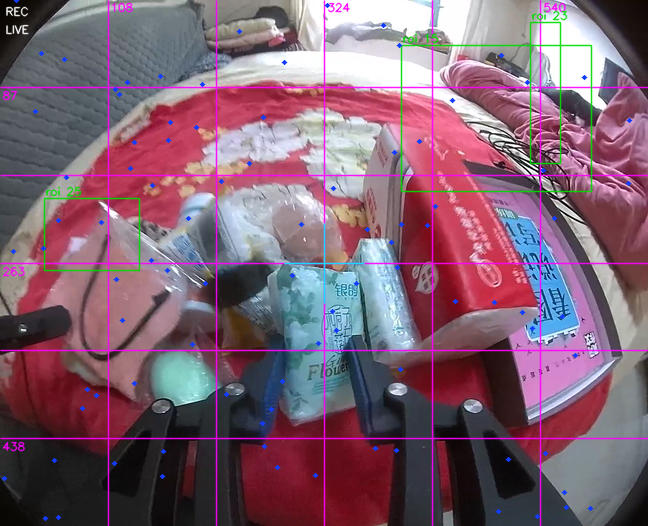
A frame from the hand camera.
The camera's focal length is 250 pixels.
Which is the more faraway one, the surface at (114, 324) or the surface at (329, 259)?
The surface at (329, 259).
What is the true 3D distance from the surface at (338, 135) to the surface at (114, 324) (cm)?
~37.3cm.
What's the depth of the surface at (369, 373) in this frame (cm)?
~9.1cm.
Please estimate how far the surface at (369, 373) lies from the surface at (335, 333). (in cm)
~3.5cm.
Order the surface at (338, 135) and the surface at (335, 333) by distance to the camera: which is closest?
The surface at (335, 333).
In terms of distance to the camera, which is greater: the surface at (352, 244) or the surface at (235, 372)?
The surface at (352, 244).
